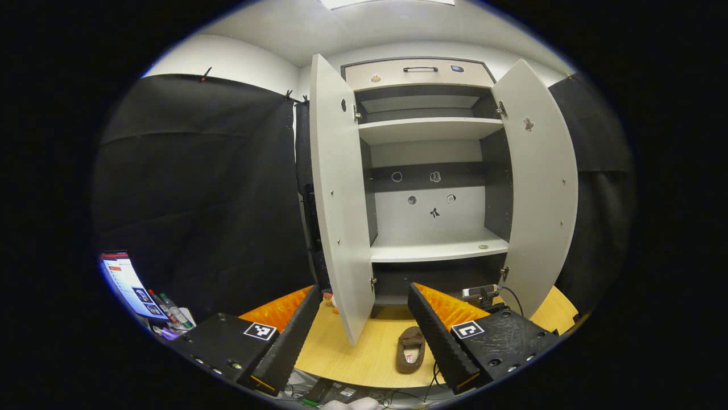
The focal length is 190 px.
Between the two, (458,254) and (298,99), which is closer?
(458,254)

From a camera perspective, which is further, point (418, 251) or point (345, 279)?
point (418, 251)

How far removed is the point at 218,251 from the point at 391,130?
0.909 meters

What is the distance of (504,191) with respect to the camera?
1.610 ft

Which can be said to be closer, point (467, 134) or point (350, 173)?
point (350, 173)

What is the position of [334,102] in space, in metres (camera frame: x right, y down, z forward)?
(-0.065, -0.264, 0.339)

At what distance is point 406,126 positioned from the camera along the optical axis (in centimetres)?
50.6

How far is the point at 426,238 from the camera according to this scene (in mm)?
663

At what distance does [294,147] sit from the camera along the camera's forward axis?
1134 millimetres

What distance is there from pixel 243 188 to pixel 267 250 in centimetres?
40.0

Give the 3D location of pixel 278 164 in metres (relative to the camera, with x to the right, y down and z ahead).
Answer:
(-0.511, -0.293, 0.985)

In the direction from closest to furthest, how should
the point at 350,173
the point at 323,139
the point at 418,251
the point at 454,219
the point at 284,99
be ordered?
the point at 323,139 < the point at 350,173 < the point at 418,251 < the point at 454,219 < the point at 284,99

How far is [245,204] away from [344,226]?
68.8 cm

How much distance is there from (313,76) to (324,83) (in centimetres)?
3.4

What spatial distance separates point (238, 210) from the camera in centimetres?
72.8

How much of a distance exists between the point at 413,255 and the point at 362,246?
183 mm

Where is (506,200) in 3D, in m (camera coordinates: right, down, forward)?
(0.480, -0.027, 0.476)

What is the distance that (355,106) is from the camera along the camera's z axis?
0.486 metres

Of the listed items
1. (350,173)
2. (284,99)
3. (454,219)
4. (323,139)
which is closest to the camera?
(323,139)

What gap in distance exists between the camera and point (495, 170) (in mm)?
542

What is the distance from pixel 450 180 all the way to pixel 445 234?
0.257 meters

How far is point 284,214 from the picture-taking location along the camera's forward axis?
1.017m

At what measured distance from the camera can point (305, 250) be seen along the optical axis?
1.172m
